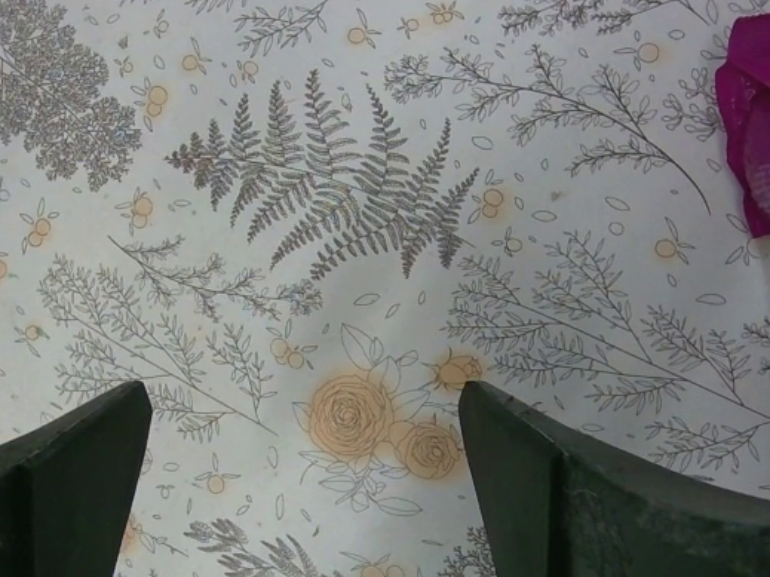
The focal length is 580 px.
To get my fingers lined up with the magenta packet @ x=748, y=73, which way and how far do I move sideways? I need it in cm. Right 17.0 centimetres
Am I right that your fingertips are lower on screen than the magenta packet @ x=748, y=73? Yes
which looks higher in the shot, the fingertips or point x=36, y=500 The fingertips
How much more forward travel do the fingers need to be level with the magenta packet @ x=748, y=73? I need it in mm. ~132 millimetres
